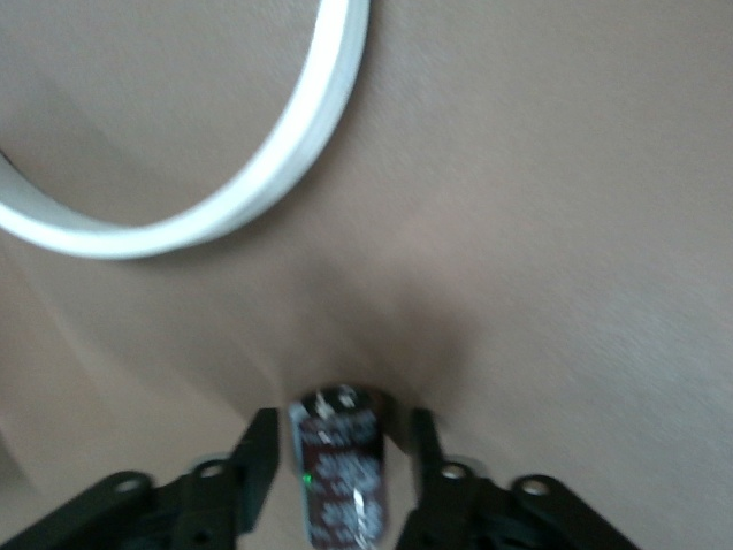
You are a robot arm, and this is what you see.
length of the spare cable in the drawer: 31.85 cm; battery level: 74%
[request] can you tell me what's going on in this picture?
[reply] a black two-fingered gripper is around a small dark cylinder with pale print on it, above a plain beige-grey surface with part of a white ring at the upper left.
[request] How far from the camera would you say the spot at column 634, row 181 is, in centimetres? Format: JSON
[reply] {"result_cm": 13.0}
[request] Depth reading at the spot at column 714, row 331, in centimetres? Format: JSON
[reply] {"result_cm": 13.4}
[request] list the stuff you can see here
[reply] there's a white curved ring, a small dark cylinder, two black gripper fingers and a plain beige-grey surface.
[request] distance camera the spot at column 615, row 254
In centimetres, please. Format: JSON
[reply] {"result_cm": 13.5}
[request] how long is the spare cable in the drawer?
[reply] the spare cable is 31.85 cm long.
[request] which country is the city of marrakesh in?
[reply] morocco
[request] Estimate how far from the lens the white curved strip at column 228, row 196 is. In centimetres, please. Format: JSON
[reply] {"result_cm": 13.0}
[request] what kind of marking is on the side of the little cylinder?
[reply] pale, blurry printed lettering
